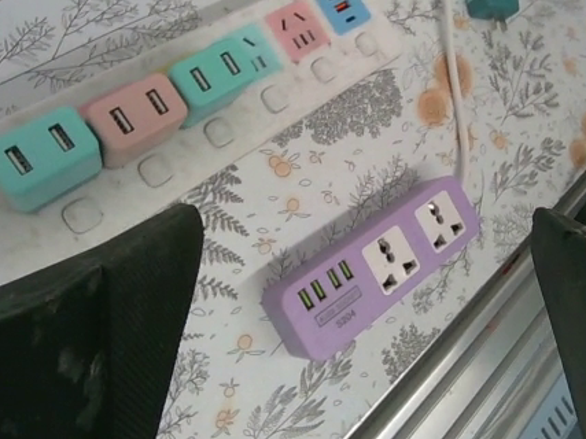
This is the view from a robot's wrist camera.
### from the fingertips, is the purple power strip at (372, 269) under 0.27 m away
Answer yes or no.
Yes

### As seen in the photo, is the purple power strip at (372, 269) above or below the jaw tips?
Below

